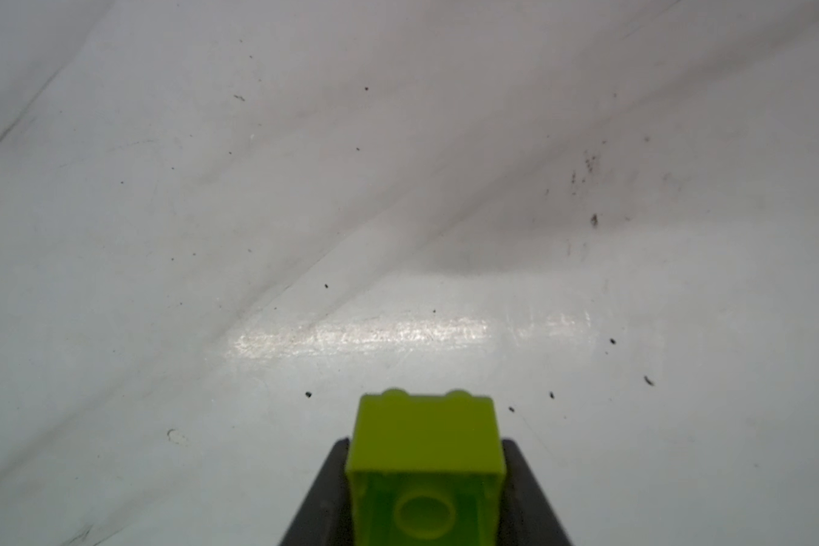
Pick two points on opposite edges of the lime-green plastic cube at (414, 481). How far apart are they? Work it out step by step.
Physical size ≈ 3.1 cm
Edge pixels: (348, 479), (502, 485)
Apparent size = √((502 − 348)² + (485 − 479)²) = 154 px
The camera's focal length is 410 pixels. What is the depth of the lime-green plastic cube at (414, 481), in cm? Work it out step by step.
Distance = focal length × physical size / apparent size = 410 × 3.1 / 154 = 8.3 cm
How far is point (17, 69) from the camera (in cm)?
14.7
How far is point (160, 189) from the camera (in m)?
0.15
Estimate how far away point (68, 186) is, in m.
0.16
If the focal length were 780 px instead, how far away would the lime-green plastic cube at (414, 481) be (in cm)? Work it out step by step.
Distance = focal length × physical size / apparent size = 780 × 3.1 / 154 = 15.7 cm
